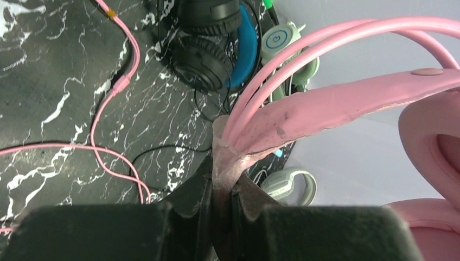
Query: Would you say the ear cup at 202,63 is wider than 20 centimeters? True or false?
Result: false
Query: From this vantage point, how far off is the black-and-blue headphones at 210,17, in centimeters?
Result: 33.5 centimeters
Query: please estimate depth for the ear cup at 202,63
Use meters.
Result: 0.350 meters
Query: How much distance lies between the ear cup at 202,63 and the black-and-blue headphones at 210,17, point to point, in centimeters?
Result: 6.5 centimeters
